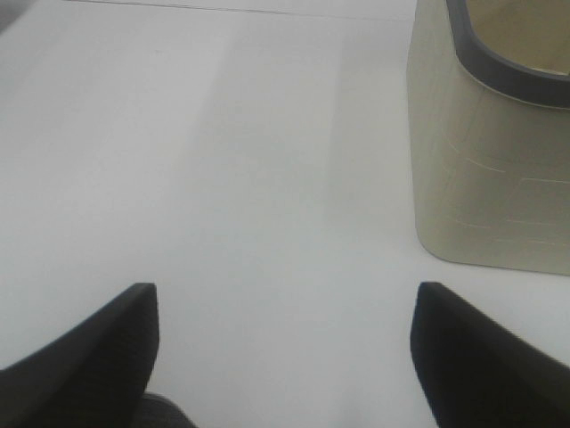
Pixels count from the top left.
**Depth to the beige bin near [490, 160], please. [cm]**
28.9 centimetres

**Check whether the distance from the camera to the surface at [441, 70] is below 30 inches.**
Yes

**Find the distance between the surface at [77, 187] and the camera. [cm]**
45.1 centimetres

